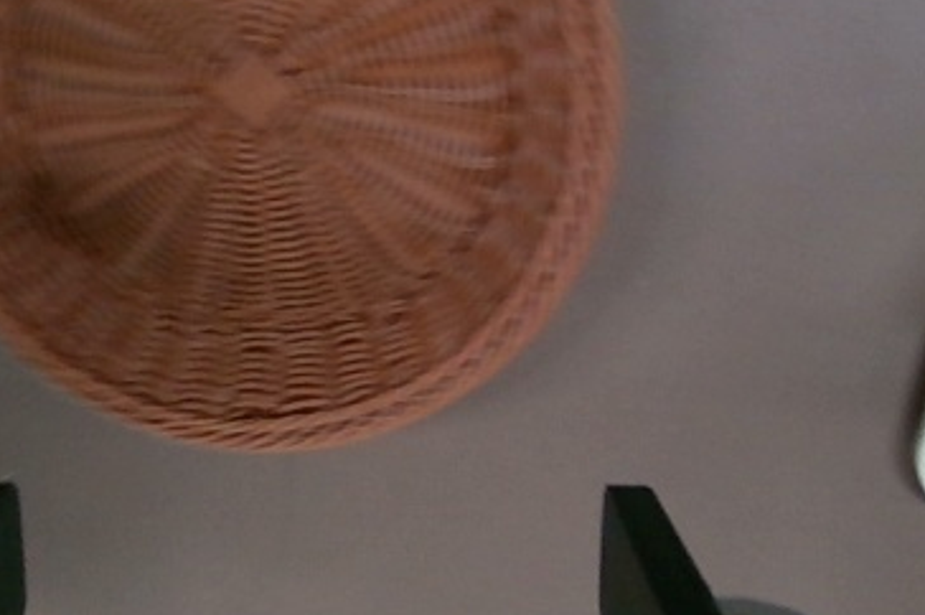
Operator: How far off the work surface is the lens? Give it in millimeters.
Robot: 425
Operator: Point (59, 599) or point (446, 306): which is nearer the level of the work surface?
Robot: point (59, 599)
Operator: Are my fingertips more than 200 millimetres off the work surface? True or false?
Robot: True.
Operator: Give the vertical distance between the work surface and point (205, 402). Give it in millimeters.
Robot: 46
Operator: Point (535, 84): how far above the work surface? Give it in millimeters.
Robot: 34
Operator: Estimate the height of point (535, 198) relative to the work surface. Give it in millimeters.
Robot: 41
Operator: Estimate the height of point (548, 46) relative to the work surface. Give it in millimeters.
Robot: 43
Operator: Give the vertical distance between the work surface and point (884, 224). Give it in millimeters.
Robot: 0
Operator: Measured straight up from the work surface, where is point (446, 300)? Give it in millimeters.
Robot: 30
